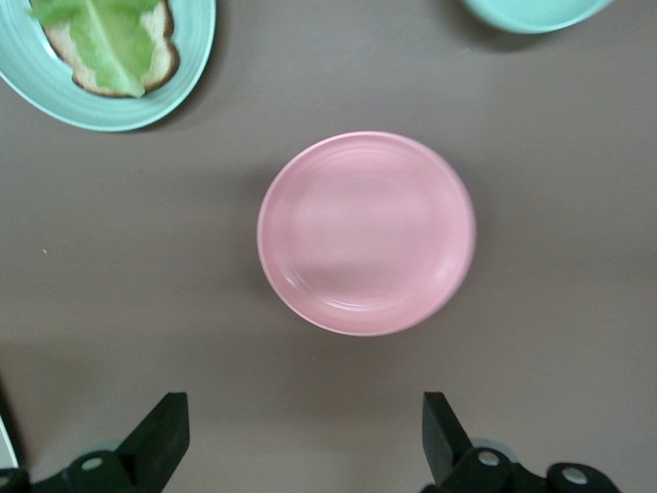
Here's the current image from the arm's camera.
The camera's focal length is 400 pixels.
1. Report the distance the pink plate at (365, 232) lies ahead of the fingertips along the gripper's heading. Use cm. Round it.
23 cm
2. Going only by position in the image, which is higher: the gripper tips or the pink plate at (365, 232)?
the pink plate at (365, 232)
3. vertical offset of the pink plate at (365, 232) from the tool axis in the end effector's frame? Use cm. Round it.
6 cm up
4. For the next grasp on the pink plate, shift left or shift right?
right
